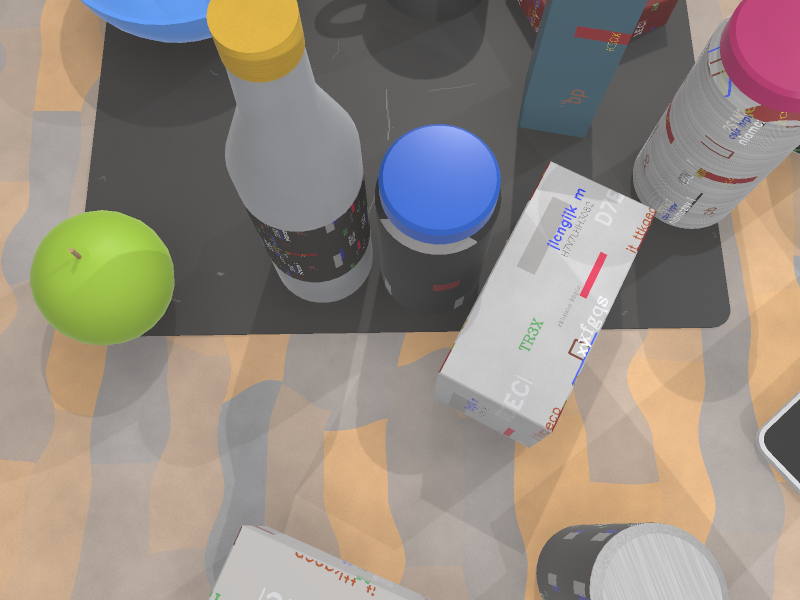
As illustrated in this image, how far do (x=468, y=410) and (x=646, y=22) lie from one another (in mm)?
284

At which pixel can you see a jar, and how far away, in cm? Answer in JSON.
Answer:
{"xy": [436, 216], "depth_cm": 34.0}

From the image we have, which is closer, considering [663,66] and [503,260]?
[503,260]

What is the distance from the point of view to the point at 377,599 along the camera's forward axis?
34.9cm

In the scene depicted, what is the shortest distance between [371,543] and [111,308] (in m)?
0.19

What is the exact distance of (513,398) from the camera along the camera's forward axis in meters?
0.37

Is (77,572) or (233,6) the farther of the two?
(77,572)

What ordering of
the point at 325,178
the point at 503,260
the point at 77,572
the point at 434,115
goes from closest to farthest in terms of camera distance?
the point at 325,178 < the point at 503,260 < the point at 77,572 < the point at 434,115

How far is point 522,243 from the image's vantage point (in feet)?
1.29

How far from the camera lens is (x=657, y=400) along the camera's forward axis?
44.5 cm

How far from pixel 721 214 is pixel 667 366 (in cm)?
9.5

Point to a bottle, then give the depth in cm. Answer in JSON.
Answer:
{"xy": [292, 152], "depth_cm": 30.3}

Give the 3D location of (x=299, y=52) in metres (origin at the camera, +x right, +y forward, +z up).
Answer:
(-0.034, 0.260, 0.084)

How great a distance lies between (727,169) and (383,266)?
0.615 ft

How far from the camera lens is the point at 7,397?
448 millimetres

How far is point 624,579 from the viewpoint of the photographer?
0.29 m

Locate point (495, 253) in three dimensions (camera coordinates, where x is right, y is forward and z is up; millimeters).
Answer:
(59, 470, 29)

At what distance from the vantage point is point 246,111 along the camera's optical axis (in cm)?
28.5

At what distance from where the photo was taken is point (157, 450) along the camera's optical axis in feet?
1.44
